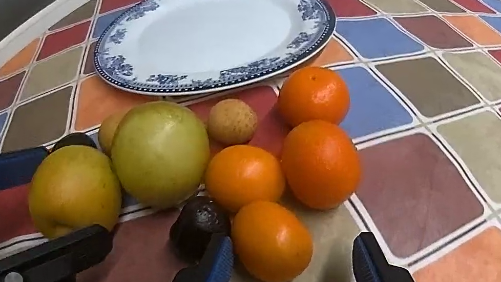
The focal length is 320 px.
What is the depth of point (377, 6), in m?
0.318
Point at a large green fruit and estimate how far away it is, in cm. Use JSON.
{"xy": [161, 153], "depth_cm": 12.3}
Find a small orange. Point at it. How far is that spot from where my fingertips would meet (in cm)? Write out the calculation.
Where the fingertips would meet: at (295, 243), depth ≈ 12.9 cm
Small orange: at (272, 243), depth ≈ 11.6 cm
Ahead = object depth - fingertip depth = 11.6 - 12.9 = -1.3 cm
Right of the fingertips ≈ -0.9 cm
Down from the fingertips ≈ -0.4 cm
Distance = sqrt(ahead^2 + right^2 + down^2) = sqrt((-1.3)^2 + (-0.9)^2 + (-0.4)^2) = 1.6 cm
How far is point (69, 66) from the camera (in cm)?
24.1
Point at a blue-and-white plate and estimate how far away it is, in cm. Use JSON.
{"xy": [212, 35], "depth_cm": 25.7}
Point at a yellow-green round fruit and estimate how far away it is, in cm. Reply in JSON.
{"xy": [76, 187], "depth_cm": 11.0}
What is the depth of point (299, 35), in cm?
24.6
